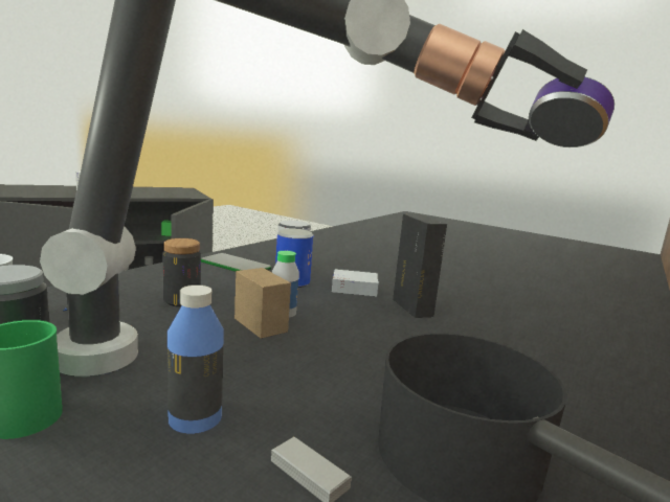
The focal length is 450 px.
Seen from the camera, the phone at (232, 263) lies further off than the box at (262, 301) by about 360 millimeters.
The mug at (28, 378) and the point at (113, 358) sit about 128 millimeters from each other.
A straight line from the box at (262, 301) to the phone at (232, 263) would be 384 millimeters long.
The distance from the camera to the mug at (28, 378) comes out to 429 millimeters.
